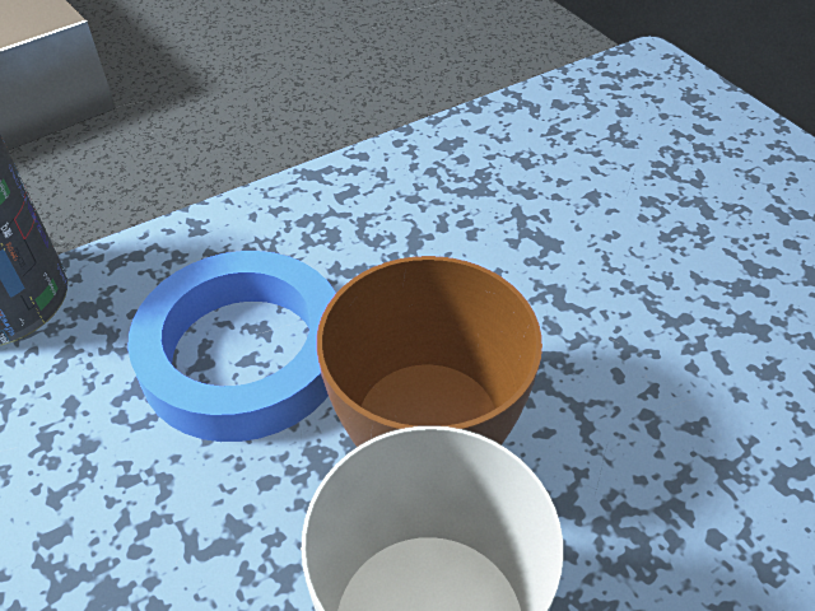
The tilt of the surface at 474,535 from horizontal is 86°.
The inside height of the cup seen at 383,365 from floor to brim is 2.6 in.
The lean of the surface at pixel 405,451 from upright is 1°.
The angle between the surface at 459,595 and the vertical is 90°.
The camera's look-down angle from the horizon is 49°.
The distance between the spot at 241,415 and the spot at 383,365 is 3.0 in.
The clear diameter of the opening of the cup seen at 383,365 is 3.6 in.
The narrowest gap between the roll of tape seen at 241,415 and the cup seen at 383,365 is 0.5 in.
